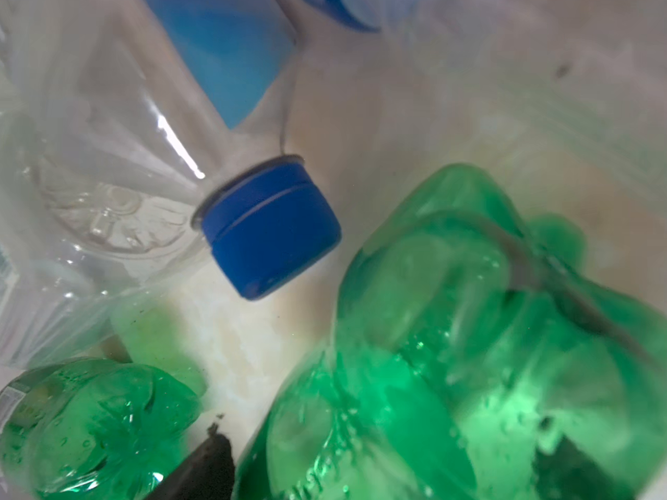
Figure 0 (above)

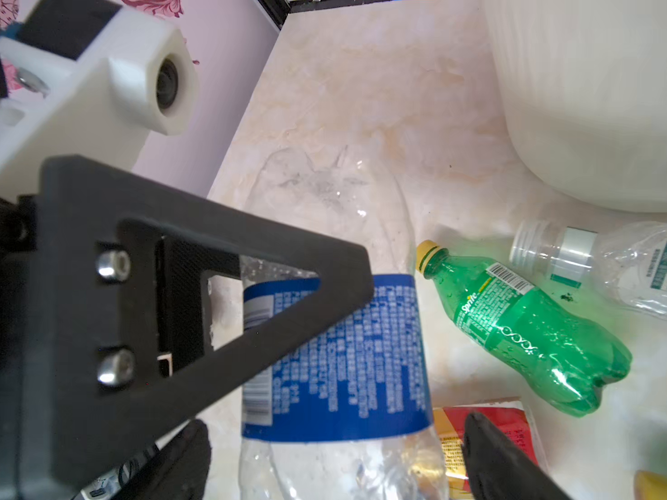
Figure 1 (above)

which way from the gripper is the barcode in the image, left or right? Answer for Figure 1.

Right.

